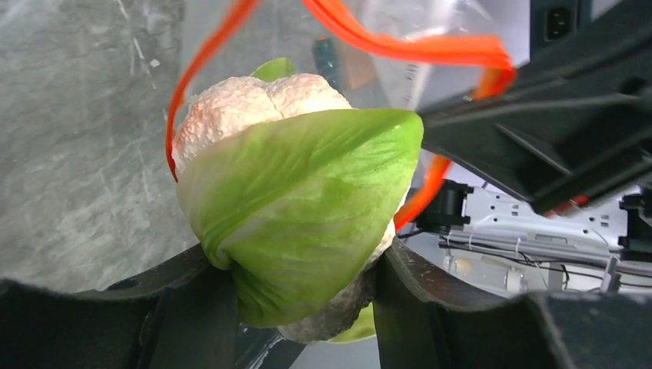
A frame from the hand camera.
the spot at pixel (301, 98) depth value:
0.10 m.
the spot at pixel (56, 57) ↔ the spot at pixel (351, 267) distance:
0.26 m.
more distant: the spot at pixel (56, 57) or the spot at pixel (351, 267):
The spot at pixel (56, 57).
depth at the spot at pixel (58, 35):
0.22 m.
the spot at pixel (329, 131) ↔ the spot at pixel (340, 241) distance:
0.03 m.
